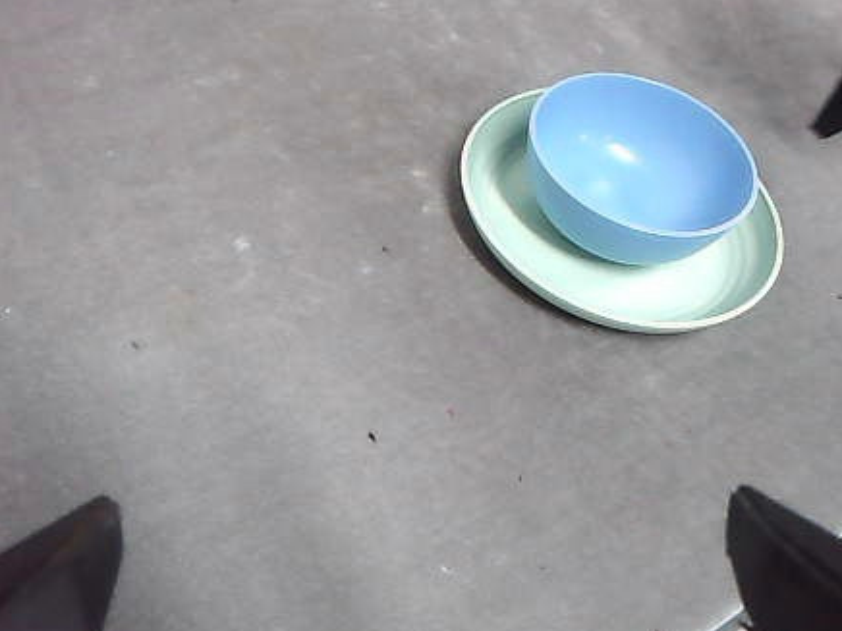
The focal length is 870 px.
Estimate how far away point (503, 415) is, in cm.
44.0
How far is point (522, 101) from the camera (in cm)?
56.4
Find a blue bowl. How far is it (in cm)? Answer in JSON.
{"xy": [642, 174], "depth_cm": 54.9}
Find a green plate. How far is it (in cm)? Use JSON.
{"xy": [703, 290], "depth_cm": 51.5}
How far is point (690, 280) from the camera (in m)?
0.52
